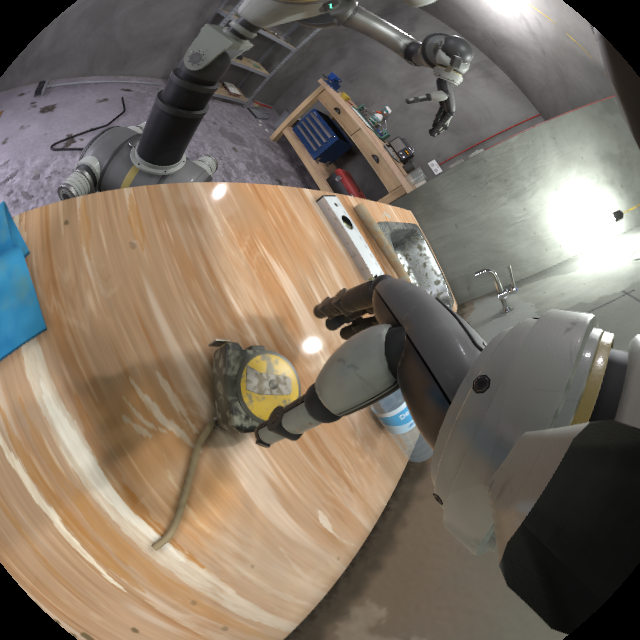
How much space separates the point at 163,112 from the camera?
0.35 metres

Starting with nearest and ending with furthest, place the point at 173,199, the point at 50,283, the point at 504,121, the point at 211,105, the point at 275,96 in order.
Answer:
1. the point at 50,283
2. the point at 173,199
3. the point at 504,121
4. the point at 211,105
5. the point at 275,96

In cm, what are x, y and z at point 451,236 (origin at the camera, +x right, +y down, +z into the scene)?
(61.0, -38.8, 96.3)

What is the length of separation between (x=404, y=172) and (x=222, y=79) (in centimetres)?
239.3

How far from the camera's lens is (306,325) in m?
0.29

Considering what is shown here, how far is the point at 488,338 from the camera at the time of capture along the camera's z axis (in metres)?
0.59

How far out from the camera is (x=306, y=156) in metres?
1.97

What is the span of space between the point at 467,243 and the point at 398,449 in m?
0.98

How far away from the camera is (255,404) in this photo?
0.568 ft

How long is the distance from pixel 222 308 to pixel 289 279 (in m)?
0.10

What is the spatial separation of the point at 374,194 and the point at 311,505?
265.7 centimetres

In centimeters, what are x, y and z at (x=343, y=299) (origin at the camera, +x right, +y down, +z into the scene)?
(1.4, -1.2, 14.4)

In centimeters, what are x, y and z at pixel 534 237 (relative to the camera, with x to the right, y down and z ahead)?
(94.6, -36.4, 72.5)

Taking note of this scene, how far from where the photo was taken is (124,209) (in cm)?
16.5

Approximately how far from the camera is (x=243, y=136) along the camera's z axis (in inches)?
69.93

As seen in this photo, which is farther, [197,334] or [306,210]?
[306,210]

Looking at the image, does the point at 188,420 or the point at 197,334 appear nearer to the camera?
the point at 188,420

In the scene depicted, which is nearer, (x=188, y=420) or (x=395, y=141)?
(x=188, y=420)

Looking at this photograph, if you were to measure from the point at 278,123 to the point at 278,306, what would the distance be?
303.1cm

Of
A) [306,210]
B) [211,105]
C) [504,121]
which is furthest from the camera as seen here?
[211,105]

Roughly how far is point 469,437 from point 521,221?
1.20 metres

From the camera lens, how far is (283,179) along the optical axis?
1.97m

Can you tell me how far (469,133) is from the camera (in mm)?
1487
